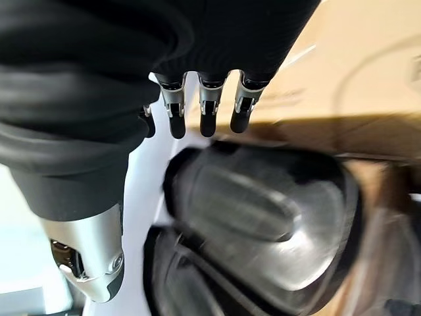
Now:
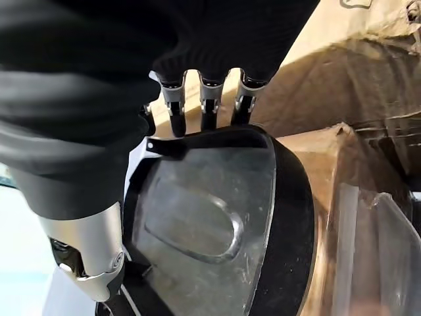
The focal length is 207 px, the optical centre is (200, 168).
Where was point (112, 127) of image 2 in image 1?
on the gripper
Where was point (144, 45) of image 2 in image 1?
on the gripper
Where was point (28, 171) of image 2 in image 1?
on the gripper
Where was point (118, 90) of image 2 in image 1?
on the gripper
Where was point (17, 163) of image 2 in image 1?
on the gripper
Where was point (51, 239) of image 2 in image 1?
on the gripper
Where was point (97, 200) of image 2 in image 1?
on the gripper
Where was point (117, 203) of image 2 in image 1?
on the gripper
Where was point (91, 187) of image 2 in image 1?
on the gripper
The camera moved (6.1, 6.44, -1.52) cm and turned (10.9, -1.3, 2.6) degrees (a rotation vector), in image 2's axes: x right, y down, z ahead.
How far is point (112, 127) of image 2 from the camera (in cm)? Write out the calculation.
Same point in image 1: it moves with the camera, so can't triangulate
Depth by eye ≈ 5.3 cm
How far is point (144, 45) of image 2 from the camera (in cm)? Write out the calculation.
Same point in image 1: it moves with the camera, so can't triangulate
Depth by eye ≈ 4.7 cm
